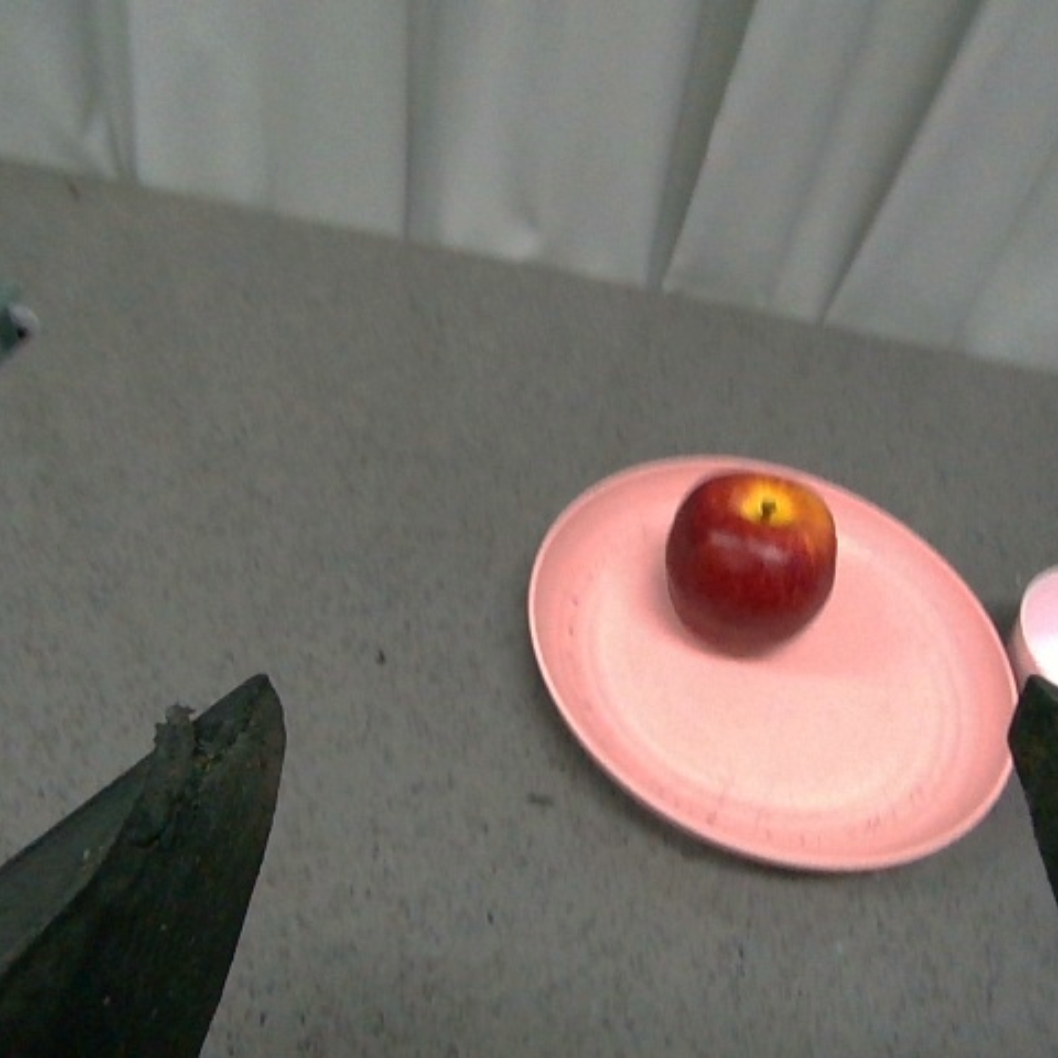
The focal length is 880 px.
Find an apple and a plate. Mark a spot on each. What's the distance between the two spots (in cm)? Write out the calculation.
Apple: pixel (752, 541), depth ≈ 36.7 cm
Plate: pixel (840, 750), depth ≈ 38.4 cm
Offset across the image ≈ 10.1 cm
Depth offset = 38.4 - 36.7 = 1.7 cm
Distance = √(offset across the image² + depth offset²) = √(10.1² + 1.7²) = 10.2 cm
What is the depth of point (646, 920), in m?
0.32
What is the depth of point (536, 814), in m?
0.35
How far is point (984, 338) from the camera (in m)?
0.67
